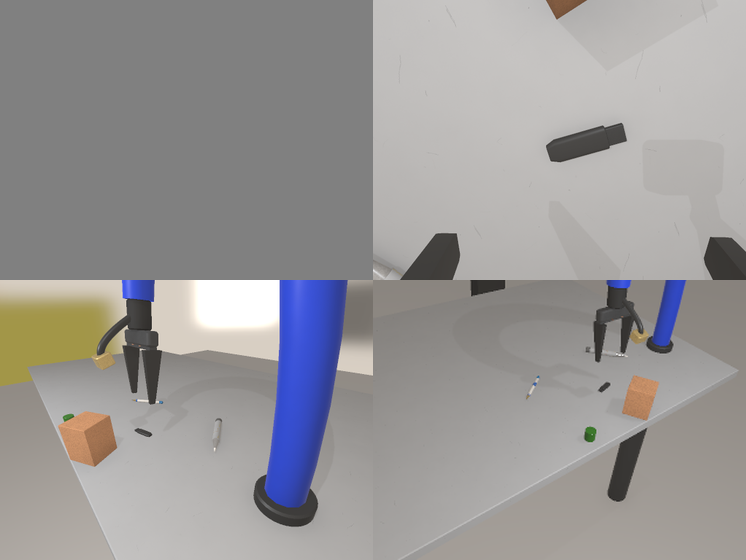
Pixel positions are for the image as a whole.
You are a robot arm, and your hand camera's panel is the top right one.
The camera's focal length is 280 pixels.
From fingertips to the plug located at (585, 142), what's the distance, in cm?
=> 9 centimeters in a straight line.
